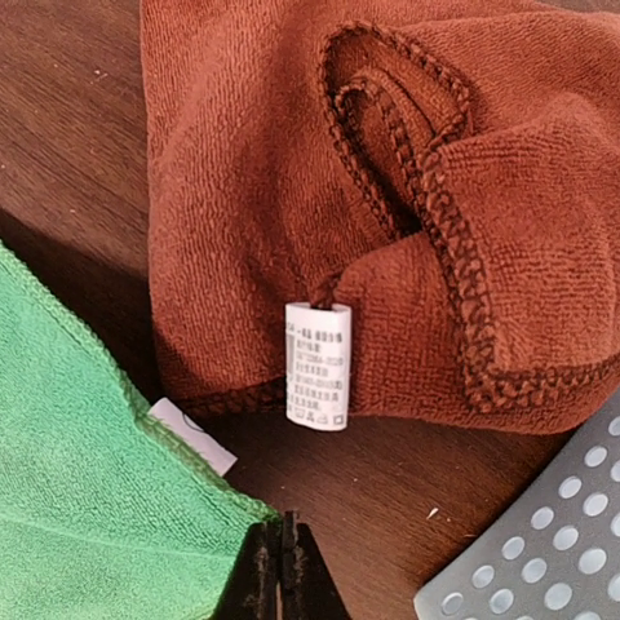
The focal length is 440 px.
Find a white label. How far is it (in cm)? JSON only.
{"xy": [319, 335], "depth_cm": 8.2}
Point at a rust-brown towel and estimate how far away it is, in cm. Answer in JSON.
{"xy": [439, 167], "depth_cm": 8.0}
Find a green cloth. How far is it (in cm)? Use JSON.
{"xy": [23, 491], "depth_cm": 13.8}
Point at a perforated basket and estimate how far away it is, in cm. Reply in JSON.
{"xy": [585, 548], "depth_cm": 9.5}
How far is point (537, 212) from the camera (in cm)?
7.6
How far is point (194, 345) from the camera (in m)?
0.116
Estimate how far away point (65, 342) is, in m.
0.136
